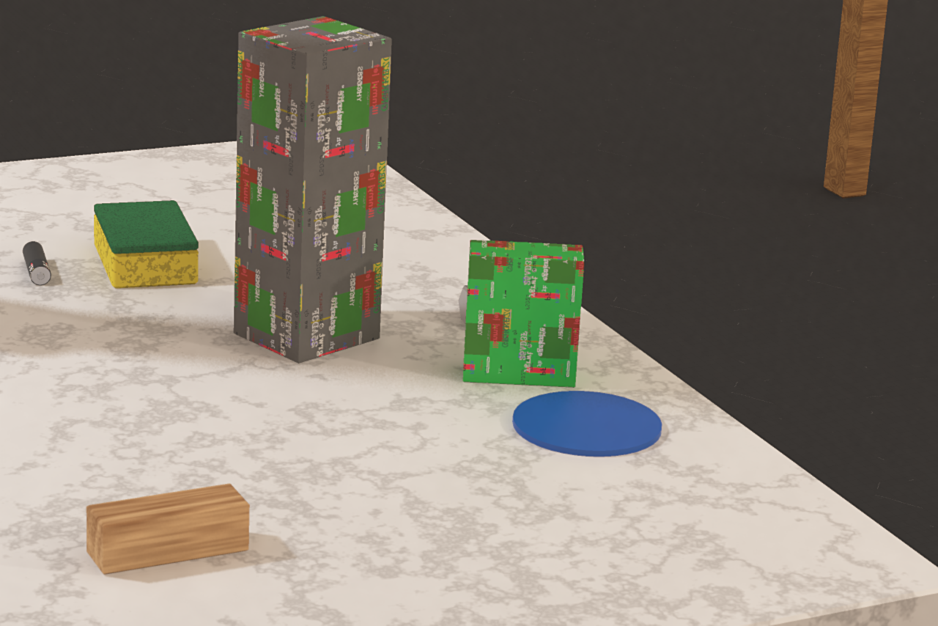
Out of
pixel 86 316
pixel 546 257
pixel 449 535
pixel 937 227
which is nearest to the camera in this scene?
pixel 449 535

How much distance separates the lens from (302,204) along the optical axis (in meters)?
1.554

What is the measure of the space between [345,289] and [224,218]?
0.880ft

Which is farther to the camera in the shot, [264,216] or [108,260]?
[108,260]

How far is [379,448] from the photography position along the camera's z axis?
1478 millimetres

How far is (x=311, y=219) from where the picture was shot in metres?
1.563

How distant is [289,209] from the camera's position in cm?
156.4

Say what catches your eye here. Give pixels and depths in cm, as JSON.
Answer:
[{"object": "sponge", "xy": [146, 244], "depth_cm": 169.4}, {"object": "box", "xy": [311, 186], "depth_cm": 155.4}]

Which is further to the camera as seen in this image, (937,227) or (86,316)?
(937,227)

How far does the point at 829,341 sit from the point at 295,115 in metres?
2.024

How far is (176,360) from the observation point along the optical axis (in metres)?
1.588

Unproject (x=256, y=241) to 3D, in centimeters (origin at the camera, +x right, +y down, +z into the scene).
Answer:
(-13.5, -4.5, 159.5)

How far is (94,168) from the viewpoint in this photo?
194.0cm

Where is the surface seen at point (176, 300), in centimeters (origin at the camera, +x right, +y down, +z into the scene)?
(-19.6, -0.9, 168.6)

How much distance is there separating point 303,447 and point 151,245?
0.279 meters

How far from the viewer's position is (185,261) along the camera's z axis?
67.15 inches

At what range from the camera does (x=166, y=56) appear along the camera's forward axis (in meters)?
4.654

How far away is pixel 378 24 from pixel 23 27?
2.252 feet
